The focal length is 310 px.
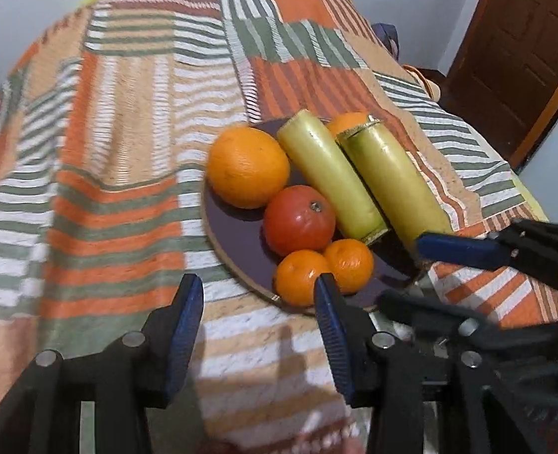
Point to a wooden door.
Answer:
(544, 7)

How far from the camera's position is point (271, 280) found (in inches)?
7.88

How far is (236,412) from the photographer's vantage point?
0.514 feet

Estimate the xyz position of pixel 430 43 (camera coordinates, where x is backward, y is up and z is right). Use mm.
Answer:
(-1641, 1223, 1068)

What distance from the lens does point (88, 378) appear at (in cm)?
6.0

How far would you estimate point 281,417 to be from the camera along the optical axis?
0.515ft

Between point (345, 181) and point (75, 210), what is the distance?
0.200 metres

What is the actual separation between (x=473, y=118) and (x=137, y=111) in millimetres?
2213

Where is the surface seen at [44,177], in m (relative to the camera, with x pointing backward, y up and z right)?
(-0.225, 0.042, -0.220)

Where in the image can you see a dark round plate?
(232, 231)

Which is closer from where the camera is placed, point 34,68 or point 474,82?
point 34,68

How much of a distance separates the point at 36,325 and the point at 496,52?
2327 mm

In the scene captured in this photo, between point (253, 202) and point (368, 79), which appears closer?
point (253, 202)

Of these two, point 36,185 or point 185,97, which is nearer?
point 36,185

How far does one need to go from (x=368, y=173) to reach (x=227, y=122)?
154 millimetres

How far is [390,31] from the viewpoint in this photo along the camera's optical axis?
1178 millimetres

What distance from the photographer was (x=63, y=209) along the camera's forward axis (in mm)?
179

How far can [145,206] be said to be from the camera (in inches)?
8.91

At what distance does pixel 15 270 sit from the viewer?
16.4 cm
